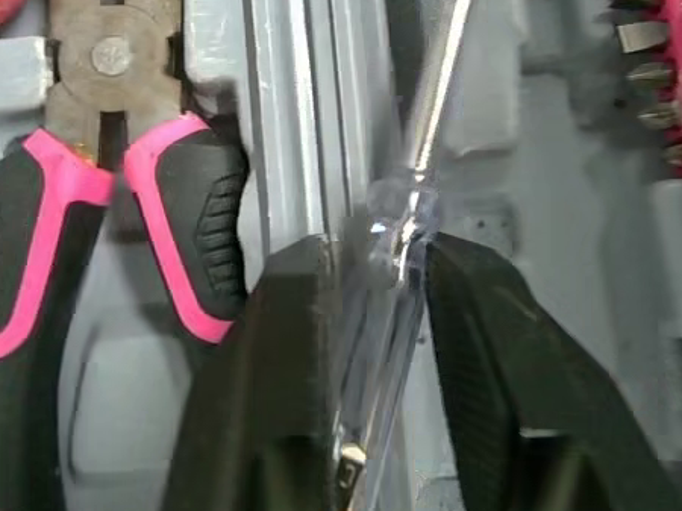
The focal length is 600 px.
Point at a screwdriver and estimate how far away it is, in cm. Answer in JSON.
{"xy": [384, 287], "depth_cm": 9.8}
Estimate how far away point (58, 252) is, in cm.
10.6
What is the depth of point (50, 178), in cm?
10.6
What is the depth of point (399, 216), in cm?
10.3
